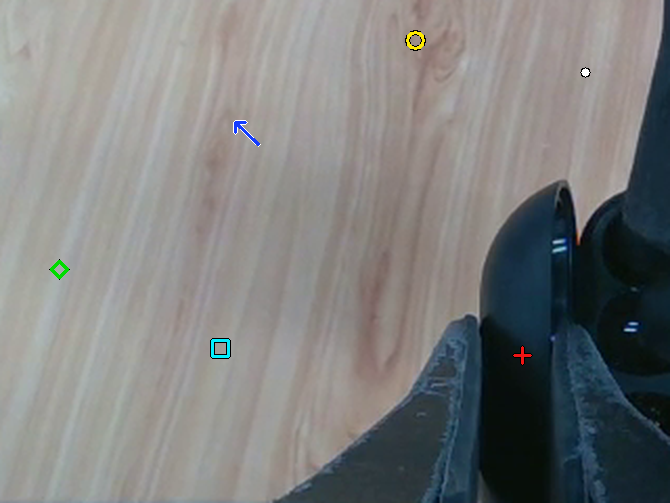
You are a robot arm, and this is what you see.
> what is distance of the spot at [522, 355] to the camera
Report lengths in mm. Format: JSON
{"result_mm": 136}
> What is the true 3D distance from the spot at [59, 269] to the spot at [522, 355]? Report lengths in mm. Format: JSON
{"result_mm": 287}
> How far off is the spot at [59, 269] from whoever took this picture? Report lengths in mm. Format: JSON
{"result_mm": 389}
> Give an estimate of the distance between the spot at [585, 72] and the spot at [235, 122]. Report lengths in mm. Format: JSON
{"result_mm": 150}
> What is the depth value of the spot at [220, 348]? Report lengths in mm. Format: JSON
{"result_mm": 372}
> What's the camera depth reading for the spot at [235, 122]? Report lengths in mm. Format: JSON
{"result_mm": 395}
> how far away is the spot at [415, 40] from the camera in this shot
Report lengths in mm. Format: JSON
{"result_mm": 394}
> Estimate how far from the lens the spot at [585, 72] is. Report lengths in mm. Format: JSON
{"result_mm": 379}
